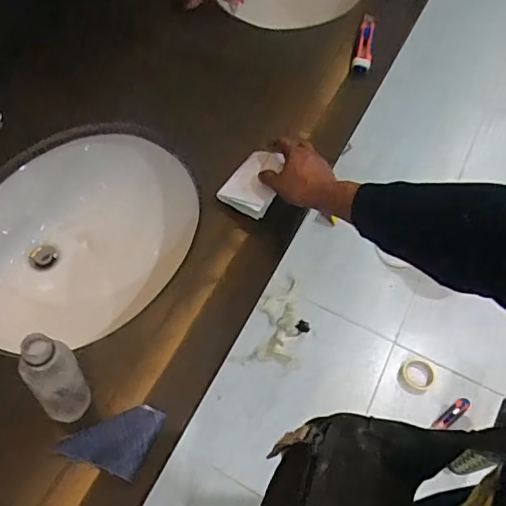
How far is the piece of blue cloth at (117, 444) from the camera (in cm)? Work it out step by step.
Opposite edges: (61, 441), (134, 477)
Real size: about 9.8 cm
Size in the image = sqrt((134 - 61)^2 + (477 - 441)^2) = 81 px
Focal length: about 500 px
Depth = focal length * real size / size in the image = 500 * 9.8 / 81 = 60.5 cm
